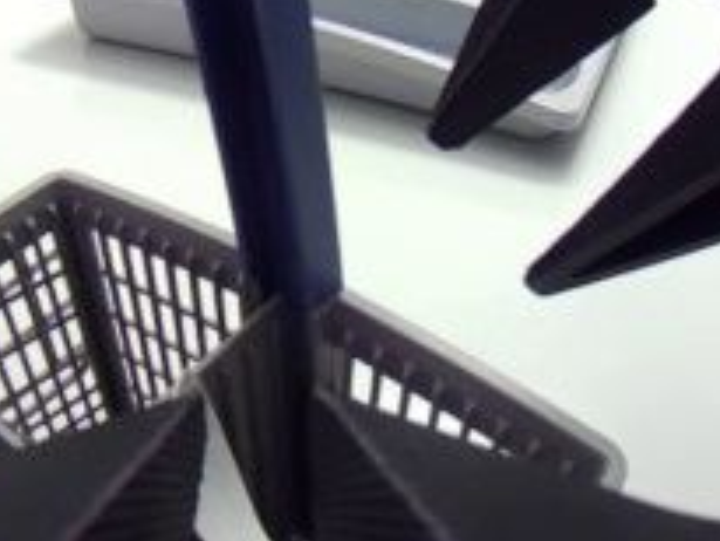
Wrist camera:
How far off is the point at x=440, y=381 from whoever took this picture?
[a] 15.1 cm
[b] 29.8 cm
=> a
How far off is the point at x=391, y=114 from whoever took this picture?
[a] 24.3 cm
[b] 13.6 cm
[c] 77.7 cm
[d] 43.5 cm
=> d
How far off is the point at x=556, y=29 from whoever took this picture?
[a] 35.8 cm
[b] 110.1 cm
[c] 20.4 cm
[d] 62.8 cm
=> c
How far off is the point at x=479, y=483 from whoever took this picture?
[a] 1.6 cm
[b] 3.4 cm
[c] 7.0 cm
=> c
How far off is the point at x=93, y=131 from whoever took this picture?
[a] 27.6 cm
[b] 42.2 cm
=> b
